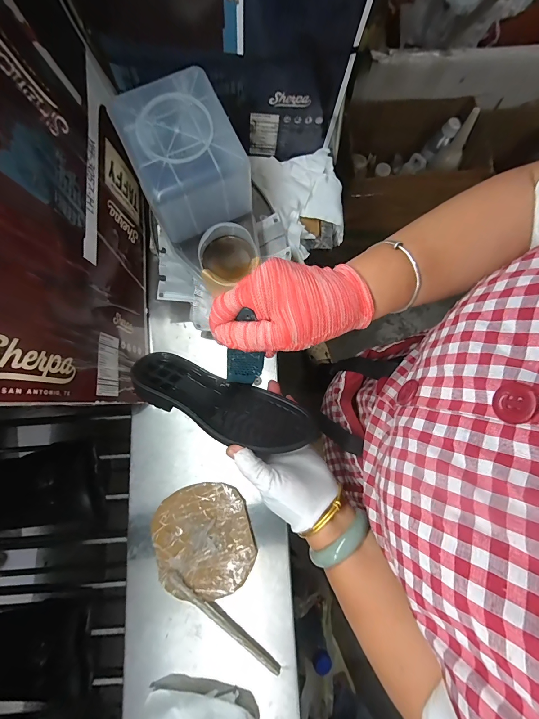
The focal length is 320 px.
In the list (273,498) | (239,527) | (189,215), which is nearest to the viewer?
(273,498)

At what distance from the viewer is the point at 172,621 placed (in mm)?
451

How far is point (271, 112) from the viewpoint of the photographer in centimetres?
47.9

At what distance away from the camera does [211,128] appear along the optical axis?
1.240ft

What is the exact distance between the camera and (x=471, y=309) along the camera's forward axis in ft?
0.762

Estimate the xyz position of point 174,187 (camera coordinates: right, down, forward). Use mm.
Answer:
(-114, -205, 376)

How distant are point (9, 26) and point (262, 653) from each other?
0.773 m

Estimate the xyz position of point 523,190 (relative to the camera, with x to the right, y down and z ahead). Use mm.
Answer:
(210, -139, 260)

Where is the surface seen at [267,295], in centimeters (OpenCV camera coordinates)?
(-0.1, -4.6, 22.5)

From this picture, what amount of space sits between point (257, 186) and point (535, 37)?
125.1 cm

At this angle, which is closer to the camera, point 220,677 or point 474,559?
point 474,559

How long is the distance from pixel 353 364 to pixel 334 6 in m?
0.414

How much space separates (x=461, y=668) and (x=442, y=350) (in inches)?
7.43

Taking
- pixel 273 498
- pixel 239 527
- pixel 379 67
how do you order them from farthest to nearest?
pixel 379 67 → pixel 239 527 → pixel 273 498

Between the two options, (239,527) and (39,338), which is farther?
(239,527)

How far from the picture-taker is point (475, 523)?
17.8 centimetres

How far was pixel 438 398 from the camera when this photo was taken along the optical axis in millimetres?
228

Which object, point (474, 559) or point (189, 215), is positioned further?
point (189, 215)

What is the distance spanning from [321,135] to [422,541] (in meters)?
0.582

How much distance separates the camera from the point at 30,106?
31.3cm

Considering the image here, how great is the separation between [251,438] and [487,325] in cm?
21.8

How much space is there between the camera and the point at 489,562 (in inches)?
6.49

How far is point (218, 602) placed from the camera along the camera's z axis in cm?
45.6
